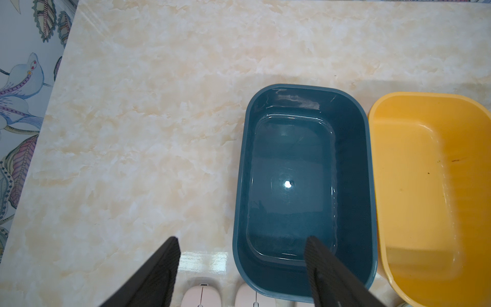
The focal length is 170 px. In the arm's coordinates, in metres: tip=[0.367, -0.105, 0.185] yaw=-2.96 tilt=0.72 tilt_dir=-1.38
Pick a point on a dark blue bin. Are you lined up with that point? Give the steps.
Dark blue bin: at (305, 193)
Spot straight below the gripper: (244, 216)
Gap right in the image ≈ 0.096 m
Gap up in the image ≈ 0.030 m
Image right, in the arm's axes = (cos(yaw), sin(yaw)) = (cos(-2.96), sin(-2.96)) = (-0.984, -0.181)
Image up, in the arm's axes = (-sin(yaw), cos(yaw)) = (0.181, -0.984)
Move = gap right × image right + gap up × image up = 0.096 × (-0.984, -0.181) + 0.030 × (0.181, -0.984) = (-0.089, -0.047) m
New position = tip + move = (0.367, -0.105) + (-0.089, -0.047) = (0.278, -0.152) m
Distance to move = √((-0.089)² + (-0.047)²) = 0.101 m
Lined up (within 0.02 m)? 0.101 ≥ 0.02, so no
